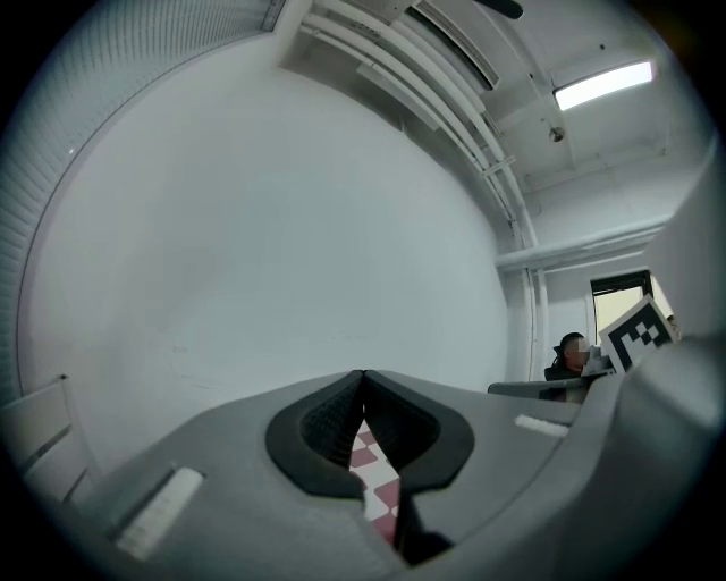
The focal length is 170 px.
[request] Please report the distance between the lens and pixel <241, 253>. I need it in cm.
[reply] It's 44.8 cm away.
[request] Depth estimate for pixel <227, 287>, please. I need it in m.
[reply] 0.419 m from the camera.
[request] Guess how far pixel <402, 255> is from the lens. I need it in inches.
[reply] Maybe 31.9 in.
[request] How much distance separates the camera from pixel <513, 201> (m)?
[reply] The depth is 1.608 m.
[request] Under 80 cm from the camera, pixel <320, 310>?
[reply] yes
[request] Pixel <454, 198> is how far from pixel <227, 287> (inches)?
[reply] I'd say 66.8 in.
